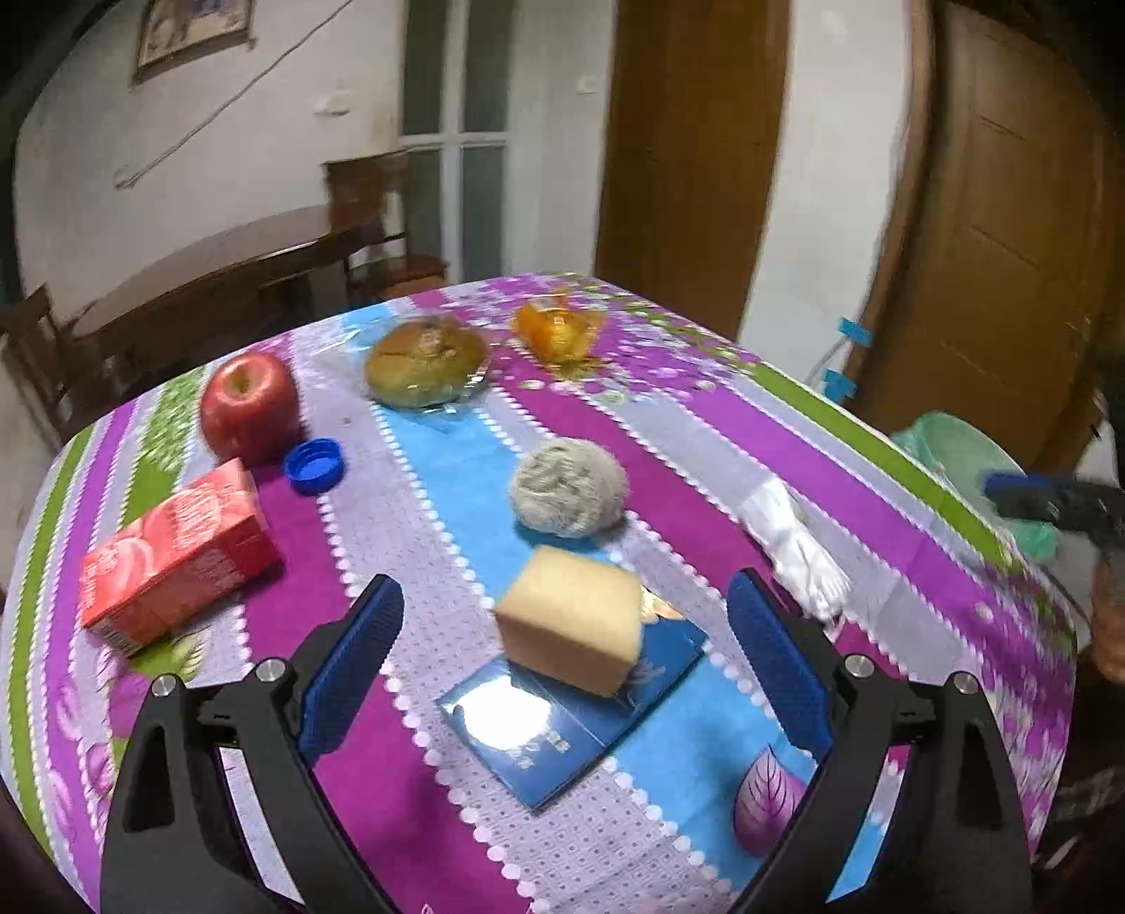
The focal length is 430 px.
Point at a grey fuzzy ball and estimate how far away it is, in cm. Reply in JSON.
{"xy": [567, 487], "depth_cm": 20.1}
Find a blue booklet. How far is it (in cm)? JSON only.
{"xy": [562, 718], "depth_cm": 13.8}
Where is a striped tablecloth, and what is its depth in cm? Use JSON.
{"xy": [436, 787], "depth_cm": 12.3}
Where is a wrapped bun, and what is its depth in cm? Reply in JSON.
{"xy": [425, 360], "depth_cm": 29.6}
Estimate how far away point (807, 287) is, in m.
1.244
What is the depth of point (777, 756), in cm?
13.3
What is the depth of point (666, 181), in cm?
172.9
